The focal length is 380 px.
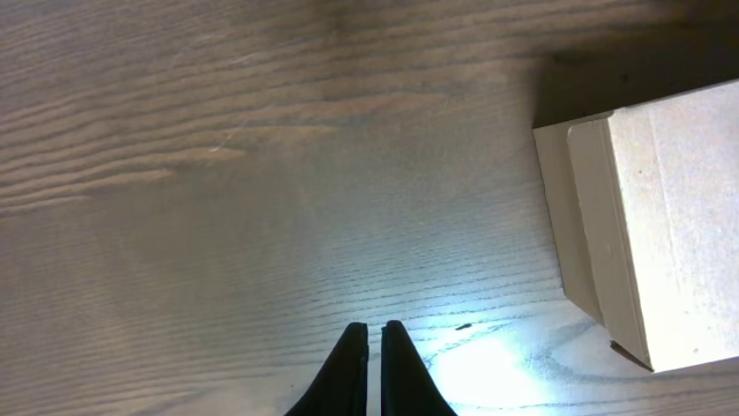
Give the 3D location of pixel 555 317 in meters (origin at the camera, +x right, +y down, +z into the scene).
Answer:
(0.146, 0.086, 0.297)

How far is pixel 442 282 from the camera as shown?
0.298 m

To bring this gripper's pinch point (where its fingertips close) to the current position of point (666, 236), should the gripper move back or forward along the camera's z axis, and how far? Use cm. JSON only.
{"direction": "forward", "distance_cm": 8.7}

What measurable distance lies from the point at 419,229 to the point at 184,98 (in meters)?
0.212

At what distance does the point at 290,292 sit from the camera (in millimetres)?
306

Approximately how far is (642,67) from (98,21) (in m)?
0.416

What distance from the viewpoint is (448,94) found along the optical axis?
0.926 feet

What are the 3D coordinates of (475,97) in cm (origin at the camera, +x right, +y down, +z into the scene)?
(7.7, -8.4, 28.1)

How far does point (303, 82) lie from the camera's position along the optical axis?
0.942 ft

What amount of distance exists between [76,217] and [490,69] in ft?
1.157

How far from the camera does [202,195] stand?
30.1cm

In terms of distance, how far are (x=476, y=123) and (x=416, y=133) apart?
0.046 meters

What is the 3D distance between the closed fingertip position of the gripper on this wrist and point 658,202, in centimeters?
17.1

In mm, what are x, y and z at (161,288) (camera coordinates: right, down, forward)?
(-176, 66, 311)

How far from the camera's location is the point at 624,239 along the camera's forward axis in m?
0.190

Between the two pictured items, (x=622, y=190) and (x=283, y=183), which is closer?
(x=622, y=190)

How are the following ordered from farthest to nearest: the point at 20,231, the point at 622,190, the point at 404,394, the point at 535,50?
1. the point at 20,231
2. the point at 535,50
3. the point at 622,190
4. the point at 404,394

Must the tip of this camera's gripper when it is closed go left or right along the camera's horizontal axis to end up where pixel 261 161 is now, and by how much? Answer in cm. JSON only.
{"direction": "left", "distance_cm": 8.6}

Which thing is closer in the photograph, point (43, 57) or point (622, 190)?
point (622, 190)

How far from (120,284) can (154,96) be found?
159 mm

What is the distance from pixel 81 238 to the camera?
1.017 ft

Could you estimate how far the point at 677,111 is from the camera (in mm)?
180

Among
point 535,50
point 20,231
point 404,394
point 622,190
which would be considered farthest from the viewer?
point 20,231

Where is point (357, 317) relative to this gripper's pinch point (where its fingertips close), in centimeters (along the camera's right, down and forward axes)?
(-1.1, 5.4, 21.0)

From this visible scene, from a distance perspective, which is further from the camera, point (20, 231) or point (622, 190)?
point (20, 231)

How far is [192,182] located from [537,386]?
1.066 ft

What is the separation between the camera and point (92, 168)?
0.303 metres
